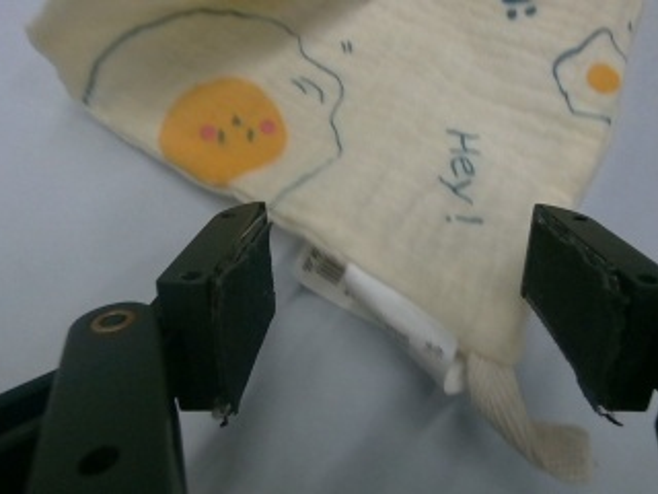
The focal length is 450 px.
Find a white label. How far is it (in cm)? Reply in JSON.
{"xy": [387, 309], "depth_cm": 9.9}
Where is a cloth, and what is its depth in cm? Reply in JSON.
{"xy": [408, 132], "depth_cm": 12.4}
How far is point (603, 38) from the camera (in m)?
0.149
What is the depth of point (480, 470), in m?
0.110
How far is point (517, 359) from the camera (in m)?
0.101
